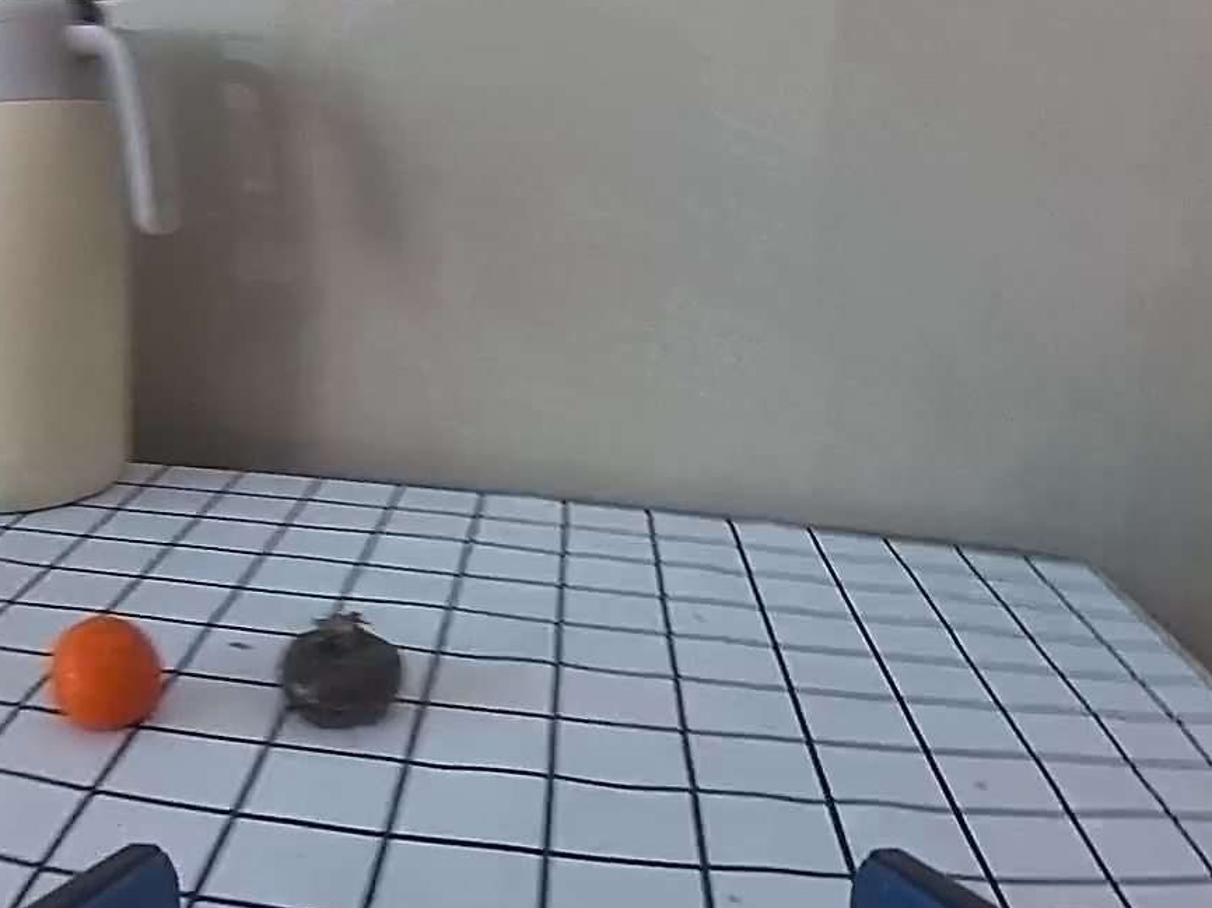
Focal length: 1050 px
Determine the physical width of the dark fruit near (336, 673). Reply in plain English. Close to 4.1 centimetres.
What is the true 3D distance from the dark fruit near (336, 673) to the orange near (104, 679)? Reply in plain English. Straight line: 8.0 centimetres.
